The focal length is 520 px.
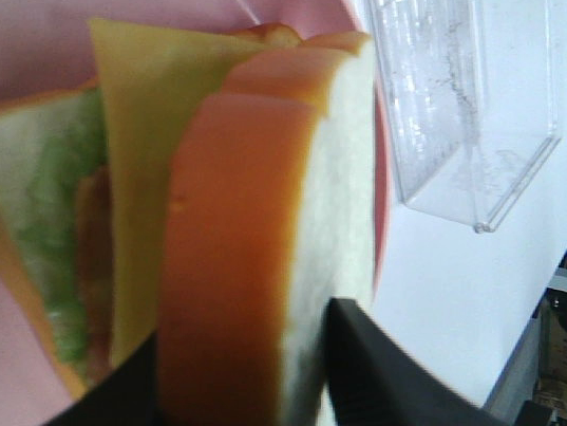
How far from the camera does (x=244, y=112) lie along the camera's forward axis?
0.079 m

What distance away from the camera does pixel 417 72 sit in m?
0.279

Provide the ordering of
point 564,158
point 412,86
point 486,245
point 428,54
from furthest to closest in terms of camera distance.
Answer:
point 564,158 → point 486,245 → point 428,54 → point 412,86

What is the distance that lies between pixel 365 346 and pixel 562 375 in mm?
3776

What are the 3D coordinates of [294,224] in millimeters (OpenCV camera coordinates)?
(1, 2, 72)

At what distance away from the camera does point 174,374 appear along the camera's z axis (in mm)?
74

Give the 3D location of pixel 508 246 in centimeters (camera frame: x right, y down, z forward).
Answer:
(19.7, 2.9, 47.0)

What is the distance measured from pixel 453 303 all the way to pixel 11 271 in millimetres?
334

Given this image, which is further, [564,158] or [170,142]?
[564,158]

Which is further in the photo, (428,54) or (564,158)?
(564,158)

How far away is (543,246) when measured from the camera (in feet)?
1.812

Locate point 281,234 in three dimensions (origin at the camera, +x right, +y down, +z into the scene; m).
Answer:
(0.000, 0.003, 0.071)

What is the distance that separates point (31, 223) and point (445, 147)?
22.3 centimetres

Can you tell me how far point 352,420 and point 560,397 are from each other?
3.814 metres

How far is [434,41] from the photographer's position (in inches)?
12.41

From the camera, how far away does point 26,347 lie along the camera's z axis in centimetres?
14.9

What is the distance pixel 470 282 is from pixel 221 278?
1.244ft

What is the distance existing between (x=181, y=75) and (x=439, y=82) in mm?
167

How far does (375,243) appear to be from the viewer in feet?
0.768

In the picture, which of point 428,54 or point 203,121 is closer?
point 203,121

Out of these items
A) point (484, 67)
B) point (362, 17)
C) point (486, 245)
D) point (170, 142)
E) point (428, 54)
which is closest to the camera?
point (170, 142)

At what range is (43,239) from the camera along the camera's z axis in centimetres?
12.2

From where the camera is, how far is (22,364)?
0.149 metres
